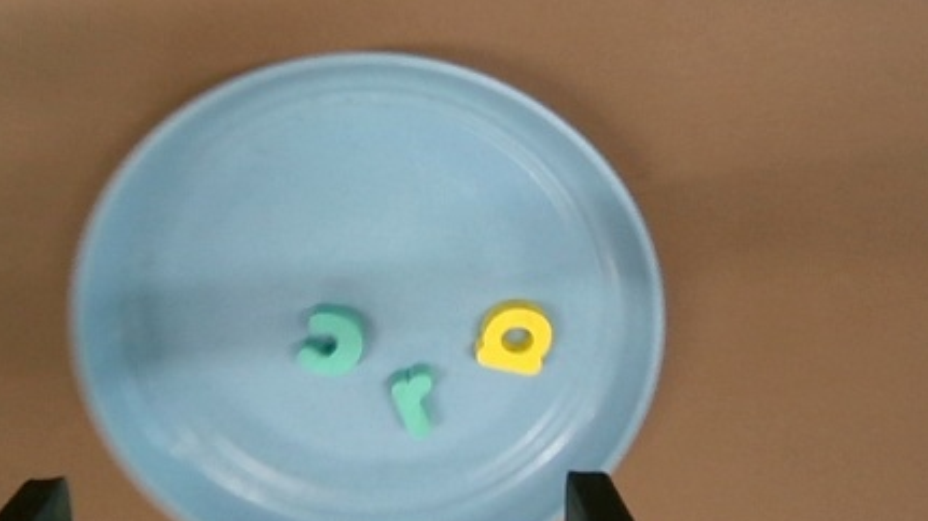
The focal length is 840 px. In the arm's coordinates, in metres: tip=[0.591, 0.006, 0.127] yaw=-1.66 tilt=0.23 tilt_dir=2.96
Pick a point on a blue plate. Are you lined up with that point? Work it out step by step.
Blue plate: at (401, 190)
Spot straight below the gripper: (353, 239)
Offset right in the picture: about 0.017 m
Offset up in the picture: about 0.018 m
Picture right, in the arm's axes = (cos(yaw), sin(yaw)) = (cos(-1.66), sin(-1.66)) = (-0.089, -0.996)
Picture up, in the arm's axes = (-sin(yaw), cos(yaw)) = (0.996, -0.089)
Move = offset right * picture right + offset up * picture up = 0.017 * (-0.089, -0.996) + 0.018 * (0.996, -0.089) = (0.016, -0.019) m
Target = tip + move = (0.591, 0.006) + (0.016, -0.019) = (0.607, -0.013) m
Distance to move = sqrt(0.016^2 + (-0.019)^2) = 0.025 m
Lined up (within 0.02 m)? 0.025 >= 0.02, so no
